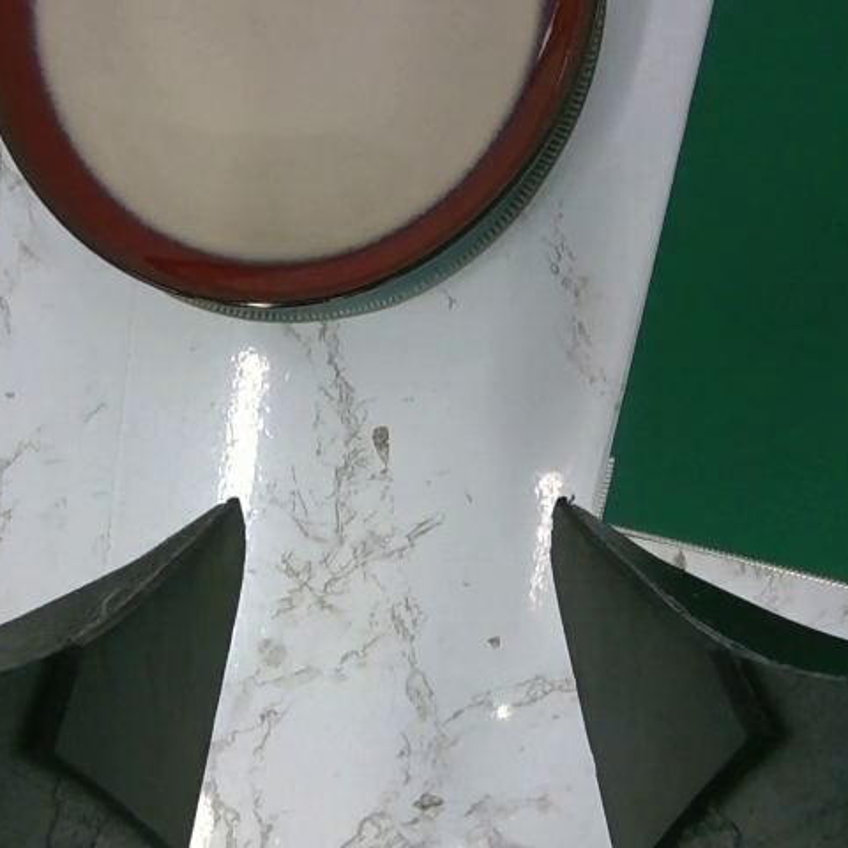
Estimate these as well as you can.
In gripper-forward terms, how far away is the reddish-brown plate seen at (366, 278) from the tips, in mm?

97 millimetres

What's the lateral misalignment of the reddish-brown plate relative to the jaws, in mm?

10 millimetres left

What lateral offset separates the green board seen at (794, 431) from the gripper's fingertips, in mm?

140 millimetres right

How far ahead of your fingertips is the green board, counting only the way the gripper faces, in mm?

74 millimetres

